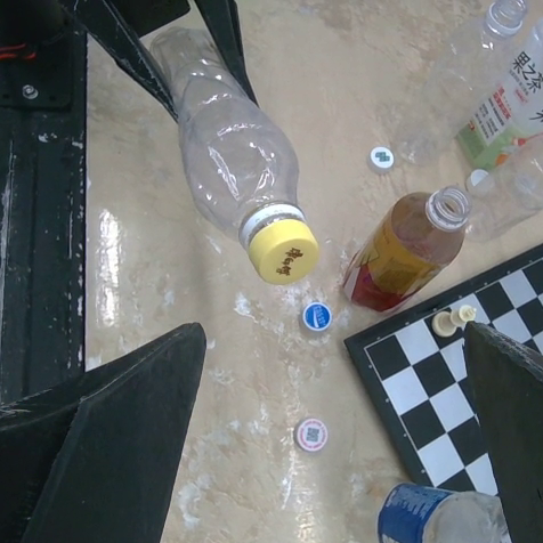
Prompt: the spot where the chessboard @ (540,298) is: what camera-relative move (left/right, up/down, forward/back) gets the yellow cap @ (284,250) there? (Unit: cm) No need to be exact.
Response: Right: 25 centimeters, down: 3 centimeters, forward: 31 centimeters.

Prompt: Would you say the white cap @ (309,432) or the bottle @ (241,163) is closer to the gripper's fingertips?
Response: The bottle.

